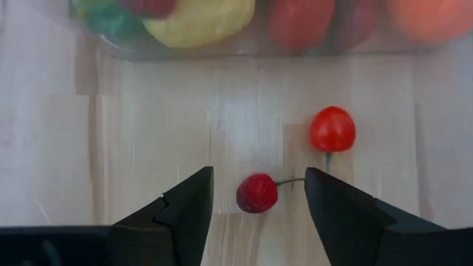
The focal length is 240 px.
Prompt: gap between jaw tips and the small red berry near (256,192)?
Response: 1.2 centimetres

